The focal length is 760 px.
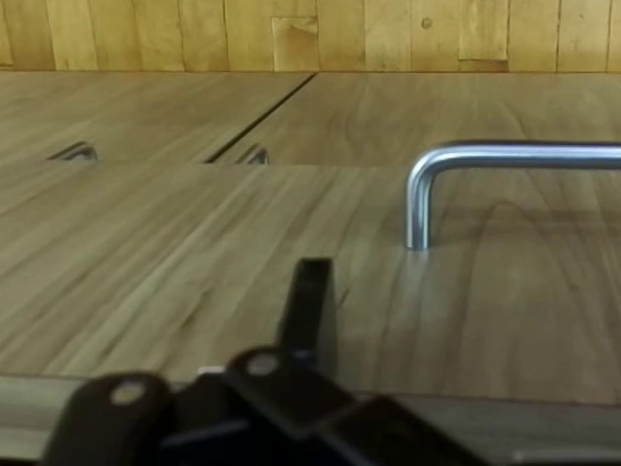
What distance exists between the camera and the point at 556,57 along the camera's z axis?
2.834 feet

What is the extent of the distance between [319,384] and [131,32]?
0.931 m

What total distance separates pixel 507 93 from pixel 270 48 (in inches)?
12.97

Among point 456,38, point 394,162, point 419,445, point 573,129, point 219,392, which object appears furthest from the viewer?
point 456,38

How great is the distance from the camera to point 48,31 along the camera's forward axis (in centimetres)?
99.4

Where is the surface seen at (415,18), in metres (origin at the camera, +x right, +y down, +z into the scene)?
(0.124, -0.255, 0.884)

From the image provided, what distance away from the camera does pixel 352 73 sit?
841 mm

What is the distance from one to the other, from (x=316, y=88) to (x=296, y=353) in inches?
26.33

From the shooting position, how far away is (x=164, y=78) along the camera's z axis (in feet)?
2.787

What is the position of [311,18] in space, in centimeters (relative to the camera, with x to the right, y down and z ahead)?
(0.1, -25.9, 91.2)

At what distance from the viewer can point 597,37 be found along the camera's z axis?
845 millimetres

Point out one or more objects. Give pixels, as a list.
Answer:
- handle (619, 158)

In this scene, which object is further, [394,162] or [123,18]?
[123,18]

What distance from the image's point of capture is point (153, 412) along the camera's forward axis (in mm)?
106

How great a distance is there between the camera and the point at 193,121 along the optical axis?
647 mm

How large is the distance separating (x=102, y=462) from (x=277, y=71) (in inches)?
34.05

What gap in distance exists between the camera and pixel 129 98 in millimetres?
755

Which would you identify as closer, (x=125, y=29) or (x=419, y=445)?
(x=419, y=445)
